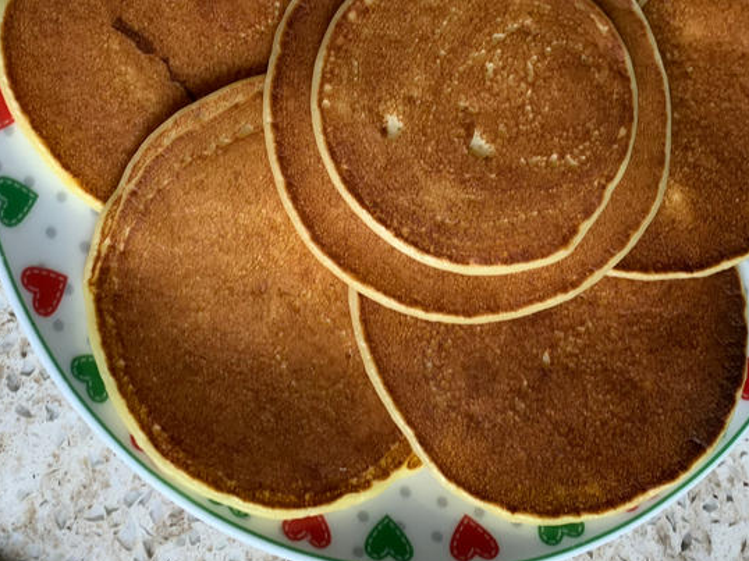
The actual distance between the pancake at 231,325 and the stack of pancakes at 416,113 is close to 7.0 centimetres.
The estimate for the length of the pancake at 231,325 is 10.1 centimetres.
